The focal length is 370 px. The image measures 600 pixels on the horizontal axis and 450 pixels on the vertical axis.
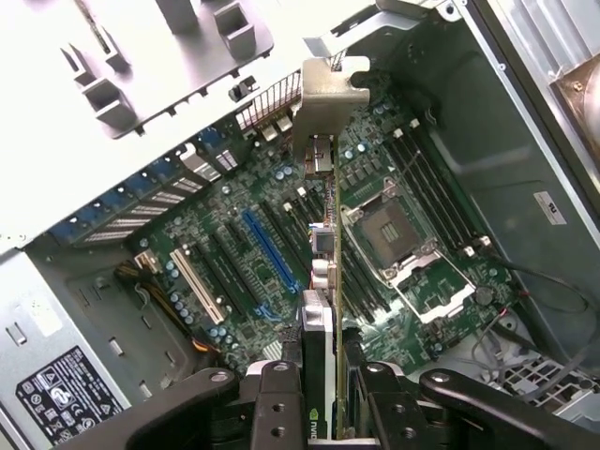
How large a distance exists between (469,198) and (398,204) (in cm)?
7.6

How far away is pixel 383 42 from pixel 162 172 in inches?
7.75

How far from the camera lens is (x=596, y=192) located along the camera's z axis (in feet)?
0.81

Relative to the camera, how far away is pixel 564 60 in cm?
42.2

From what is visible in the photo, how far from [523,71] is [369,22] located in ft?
0.36

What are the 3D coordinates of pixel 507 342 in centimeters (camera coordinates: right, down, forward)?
(23.9, 13.0, 42.0)

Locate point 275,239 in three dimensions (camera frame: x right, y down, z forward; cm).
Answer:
(-2.5, 1.0, 38.4)

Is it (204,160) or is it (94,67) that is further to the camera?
(94,67)

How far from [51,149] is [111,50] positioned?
12.5 cm

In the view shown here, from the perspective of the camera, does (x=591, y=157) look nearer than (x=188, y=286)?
No

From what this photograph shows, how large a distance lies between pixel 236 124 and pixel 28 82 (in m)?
0.26

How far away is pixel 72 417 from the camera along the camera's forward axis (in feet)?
0.78

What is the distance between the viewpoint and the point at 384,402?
0.296 ft

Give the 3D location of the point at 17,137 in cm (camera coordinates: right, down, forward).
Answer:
(-30.1, -9.9, 39.0)

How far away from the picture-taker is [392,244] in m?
0.39

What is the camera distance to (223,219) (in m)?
0.38

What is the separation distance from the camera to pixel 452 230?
1.293 ft

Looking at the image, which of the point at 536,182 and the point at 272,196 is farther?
the point at 272,196

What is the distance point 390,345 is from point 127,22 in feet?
1.46

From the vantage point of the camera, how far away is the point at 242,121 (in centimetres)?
32.3

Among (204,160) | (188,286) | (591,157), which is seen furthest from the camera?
(591,157)

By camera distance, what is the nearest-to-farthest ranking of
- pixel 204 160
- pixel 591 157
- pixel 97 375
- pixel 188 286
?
pixel 97 375 → pixel 204 160 → pixel 188 286 → pixel 591 157

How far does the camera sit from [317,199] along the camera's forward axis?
0.39 metres
